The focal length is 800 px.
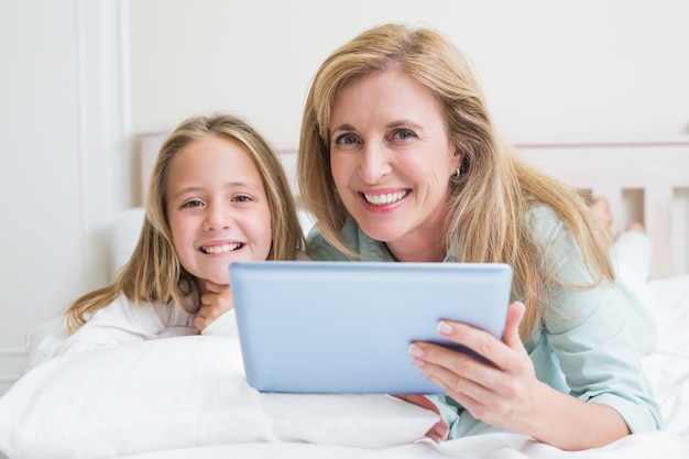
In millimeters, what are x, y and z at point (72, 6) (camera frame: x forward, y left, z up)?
(2418, 825, 676)

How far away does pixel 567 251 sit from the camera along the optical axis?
3.73 feet

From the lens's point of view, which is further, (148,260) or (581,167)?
(581,167)

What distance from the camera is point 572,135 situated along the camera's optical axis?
8.00 feet

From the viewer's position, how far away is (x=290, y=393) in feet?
3.12

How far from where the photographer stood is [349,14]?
245 centimetres

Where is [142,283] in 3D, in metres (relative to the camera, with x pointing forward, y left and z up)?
(1.41, 0.36, -0.10)

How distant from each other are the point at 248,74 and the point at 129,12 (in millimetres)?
413

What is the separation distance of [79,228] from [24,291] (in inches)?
10.1

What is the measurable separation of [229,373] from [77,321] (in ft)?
1.91

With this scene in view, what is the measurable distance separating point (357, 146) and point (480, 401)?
0.47 metres

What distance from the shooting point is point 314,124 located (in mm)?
1279

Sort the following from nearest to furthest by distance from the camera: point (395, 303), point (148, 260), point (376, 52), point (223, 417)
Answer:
point (395, 303)
point (223, 417)
point (376, 52)
point (148, 260)

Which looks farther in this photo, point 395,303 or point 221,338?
point 221,338

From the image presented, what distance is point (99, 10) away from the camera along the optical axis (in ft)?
7.90

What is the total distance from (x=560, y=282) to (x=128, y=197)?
168 centimetres

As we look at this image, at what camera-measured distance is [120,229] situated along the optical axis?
2.11 meters

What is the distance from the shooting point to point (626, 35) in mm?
2457

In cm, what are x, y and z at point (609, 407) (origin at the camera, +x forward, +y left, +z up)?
(102, -34, -23)

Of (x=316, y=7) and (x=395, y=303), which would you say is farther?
(x=316, y=7)

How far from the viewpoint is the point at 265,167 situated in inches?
55.1

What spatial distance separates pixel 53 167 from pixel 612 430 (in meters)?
1.94

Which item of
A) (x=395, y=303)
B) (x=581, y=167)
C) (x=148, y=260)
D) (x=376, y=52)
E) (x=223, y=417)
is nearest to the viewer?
(x=395, y=303)
